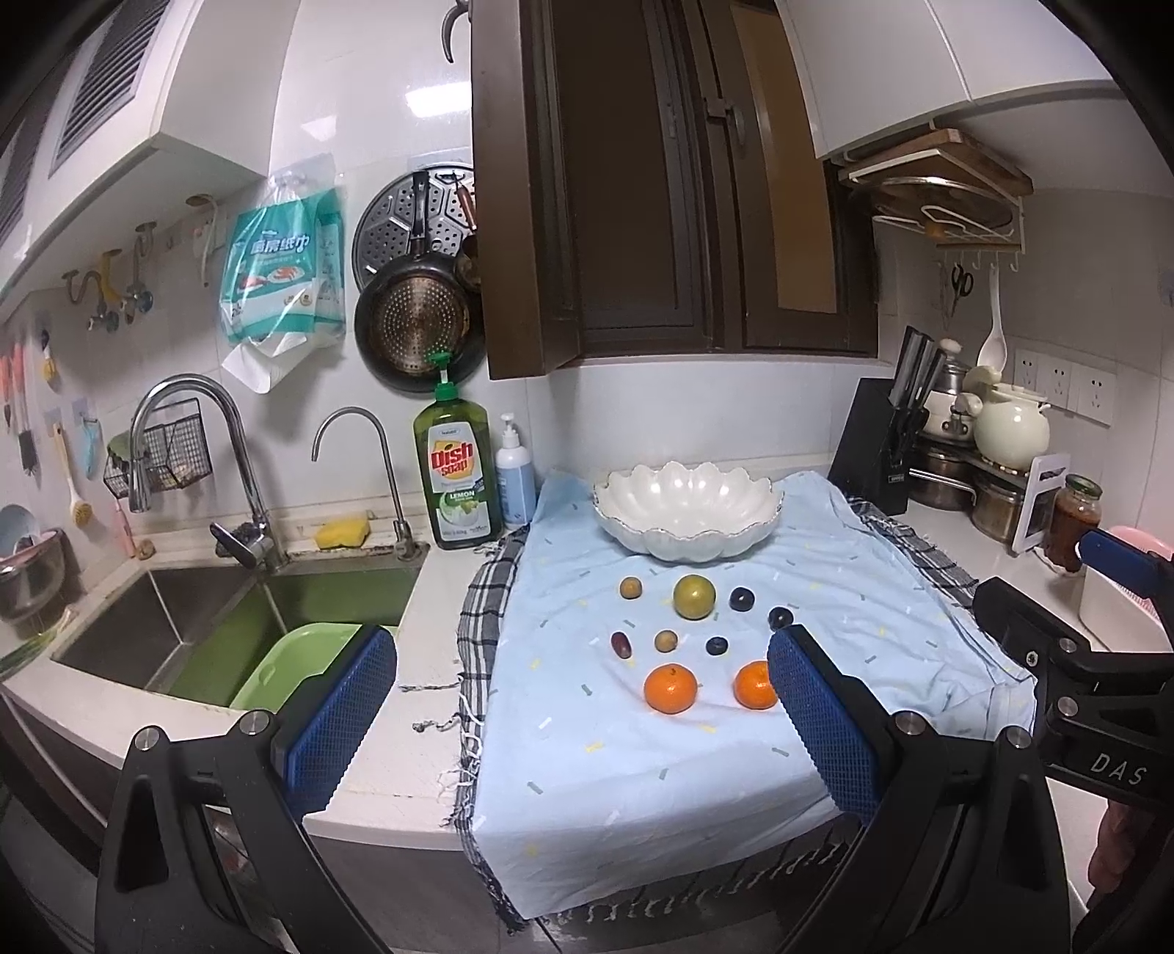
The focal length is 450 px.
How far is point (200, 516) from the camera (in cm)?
72.3
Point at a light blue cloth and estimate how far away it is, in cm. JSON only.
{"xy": [601, 793], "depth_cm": 28.5}
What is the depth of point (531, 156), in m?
0.365
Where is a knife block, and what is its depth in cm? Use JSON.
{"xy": [870, 465], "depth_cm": 66.9}
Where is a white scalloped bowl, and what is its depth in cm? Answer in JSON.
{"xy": [679, 514], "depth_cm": 72.4}
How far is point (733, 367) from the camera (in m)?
0.742
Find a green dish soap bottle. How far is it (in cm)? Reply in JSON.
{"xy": [454, 452], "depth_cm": 62.8}
